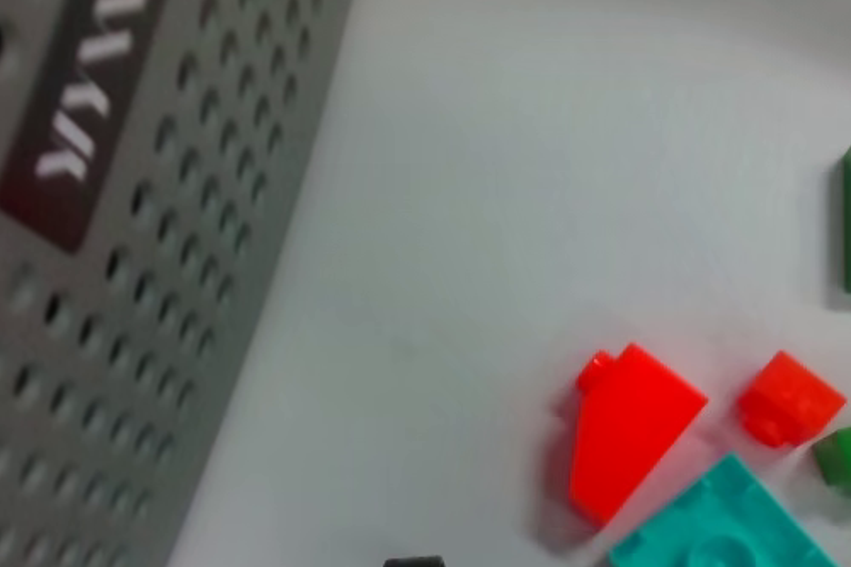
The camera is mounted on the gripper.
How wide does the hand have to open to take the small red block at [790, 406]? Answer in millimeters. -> 16 mm.
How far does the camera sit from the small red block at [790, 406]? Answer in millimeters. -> 205 mm.
